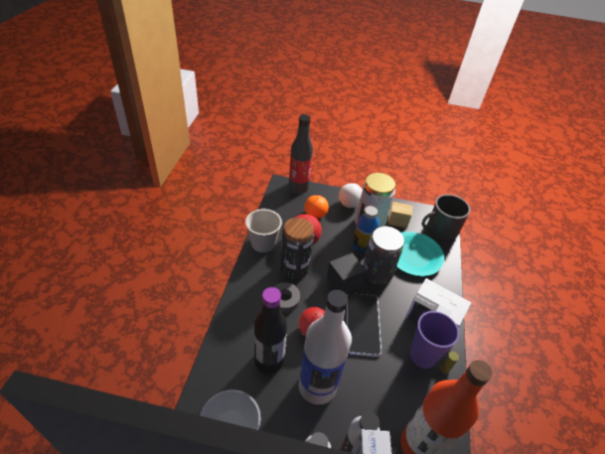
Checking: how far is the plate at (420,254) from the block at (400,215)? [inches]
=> 4.6
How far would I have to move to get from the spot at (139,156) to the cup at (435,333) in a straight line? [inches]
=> 78.1
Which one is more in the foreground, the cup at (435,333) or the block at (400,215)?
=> cup
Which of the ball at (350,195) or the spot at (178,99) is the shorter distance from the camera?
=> ball at (350,195)
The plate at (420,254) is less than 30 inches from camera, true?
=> No
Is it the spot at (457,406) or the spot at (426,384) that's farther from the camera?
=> spot at (426,384)
